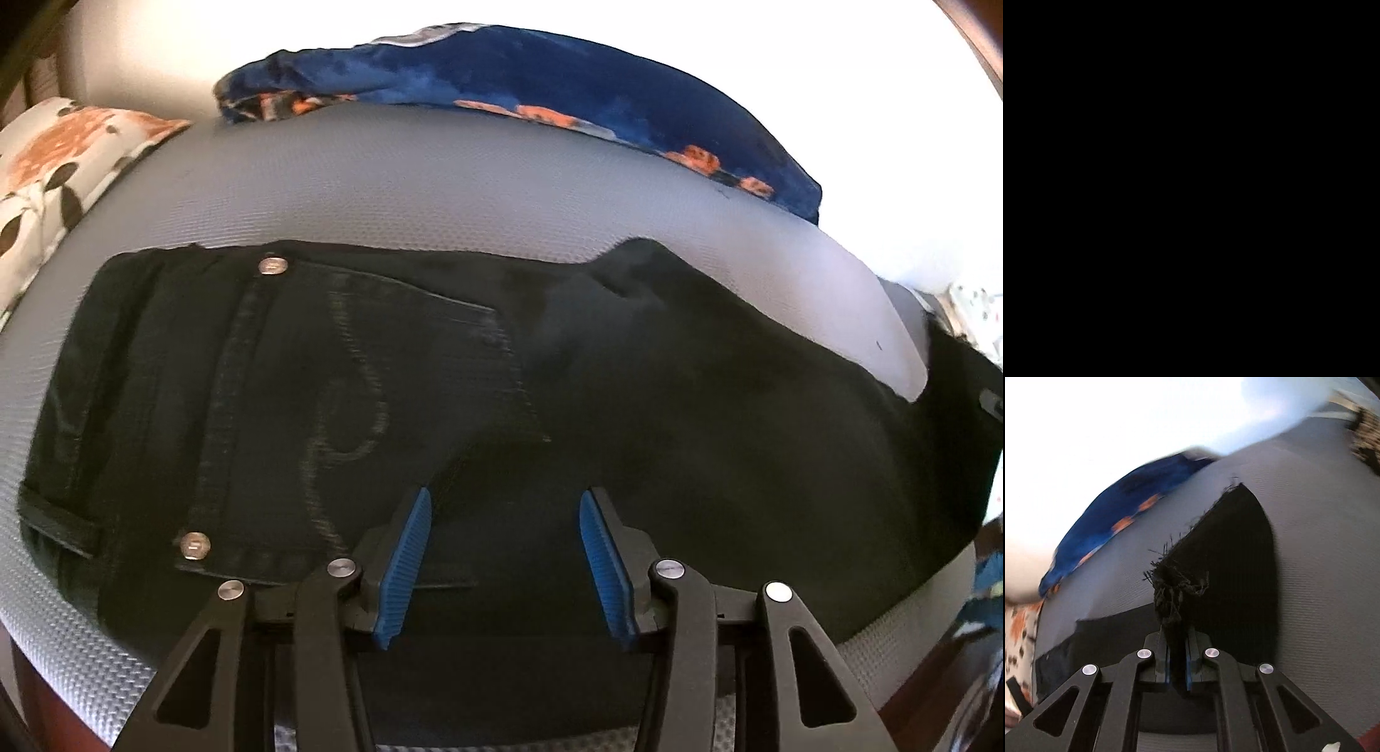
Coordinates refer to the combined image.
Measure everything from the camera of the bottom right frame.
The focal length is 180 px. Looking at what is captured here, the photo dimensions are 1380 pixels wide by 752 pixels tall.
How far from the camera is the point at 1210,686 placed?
0.061m

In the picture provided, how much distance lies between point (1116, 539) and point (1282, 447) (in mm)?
511

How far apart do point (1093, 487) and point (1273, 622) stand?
1.767 feet

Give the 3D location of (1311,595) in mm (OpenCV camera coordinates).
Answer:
(140, 34, 172)

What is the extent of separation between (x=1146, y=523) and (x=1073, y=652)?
36.3 cm

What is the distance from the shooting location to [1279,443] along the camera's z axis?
0.336 meters

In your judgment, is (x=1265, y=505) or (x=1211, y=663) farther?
(x=1265, y=505)

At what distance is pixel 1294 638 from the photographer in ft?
0.524

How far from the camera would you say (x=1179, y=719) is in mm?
162

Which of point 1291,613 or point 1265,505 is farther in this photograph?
point 1265,505

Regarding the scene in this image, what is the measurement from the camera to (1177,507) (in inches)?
15.19

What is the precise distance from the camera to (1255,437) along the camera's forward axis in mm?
392

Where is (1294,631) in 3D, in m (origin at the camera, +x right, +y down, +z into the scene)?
(0.114, 0.071, 0.164)

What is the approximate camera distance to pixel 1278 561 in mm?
214

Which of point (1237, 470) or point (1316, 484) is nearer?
point (1316, 484)

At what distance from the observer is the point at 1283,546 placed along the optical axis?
22.0cm

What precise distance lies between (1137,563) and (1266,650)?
0.296m
